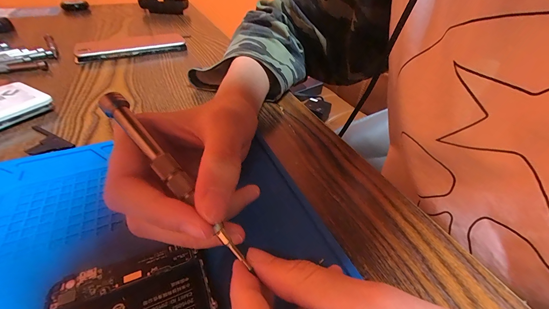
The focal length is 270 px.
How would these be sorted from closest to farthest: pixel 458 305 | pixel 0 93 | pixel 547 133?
pixel 458 305
pixel 547 133
pixel 0 93

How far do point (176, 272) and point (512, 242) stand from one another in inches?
8.22

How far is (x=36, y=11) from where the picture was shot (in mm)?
601

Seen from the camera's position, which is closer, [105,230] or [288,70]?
[105,230]

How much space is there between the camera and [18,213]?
0.555 ft

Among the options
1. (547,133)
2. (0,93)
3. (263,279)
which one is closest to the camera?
(263,279)

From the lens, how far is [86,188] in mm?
188

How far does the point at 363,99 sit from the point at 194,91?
7.54 inches

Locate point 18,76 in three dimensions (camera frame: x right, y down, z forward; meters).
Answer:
(-0.319, -0.097, 0.333)

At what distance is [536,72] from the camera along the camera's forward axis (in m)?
0.157

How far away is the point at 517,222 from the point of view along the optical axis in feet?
0.565

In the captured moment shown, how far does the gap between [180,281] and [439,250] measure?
0.487ft

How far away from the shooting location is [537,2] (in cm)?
15.0

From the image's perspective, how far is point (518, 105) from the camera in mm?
167

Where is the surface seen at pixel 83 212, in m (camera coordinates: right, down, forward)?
(-0.122, 0.037, 0.171)

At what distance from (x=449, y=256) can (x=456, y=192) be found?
7.4cm

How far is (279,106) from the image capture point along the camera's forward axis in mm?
293

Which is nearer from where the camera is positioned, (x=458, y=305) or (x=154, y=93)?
(x=458, y=305)

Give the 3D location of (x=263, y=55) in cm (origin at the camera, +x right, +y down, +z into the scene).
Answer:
(-1.1, -10.3, 27.8)

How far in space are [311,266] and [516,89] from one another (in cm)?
17.0

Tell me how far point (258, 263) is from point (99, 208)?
125 mm

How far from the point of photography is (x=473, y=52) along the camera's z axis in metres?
0.175
